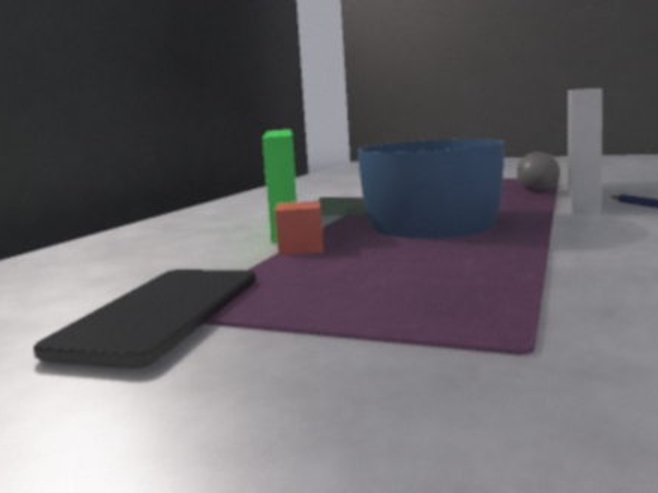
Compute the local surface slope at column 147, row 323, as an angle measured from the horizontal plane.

0 degrees

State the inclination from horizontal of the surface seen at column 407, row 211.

80 degrees

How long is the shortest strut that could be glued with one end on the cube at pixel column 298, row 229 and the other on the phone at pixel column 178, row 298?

7.6 cm

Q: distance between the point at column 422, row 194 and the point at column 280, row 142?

14.4 cm

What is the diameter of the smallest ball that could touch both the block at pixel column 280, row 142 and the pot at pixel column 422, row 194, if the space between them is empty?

6.5 cm

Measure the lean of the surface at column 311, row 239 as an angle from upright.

0 degrees

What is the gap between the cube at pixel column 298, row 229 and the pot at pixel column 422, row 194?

5.2 cm

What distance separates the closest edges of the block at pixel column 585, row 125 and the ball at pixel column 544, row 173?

1.0 cm

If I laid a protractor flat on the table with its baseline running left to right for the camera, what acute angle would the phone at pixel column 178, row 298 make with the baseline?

75 degrees

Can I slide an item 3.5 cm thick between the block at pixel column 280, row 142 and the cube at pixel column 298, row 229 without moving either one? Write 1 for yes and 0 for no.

0

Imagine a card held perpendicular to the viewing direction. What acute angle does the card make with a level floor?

77 degrees

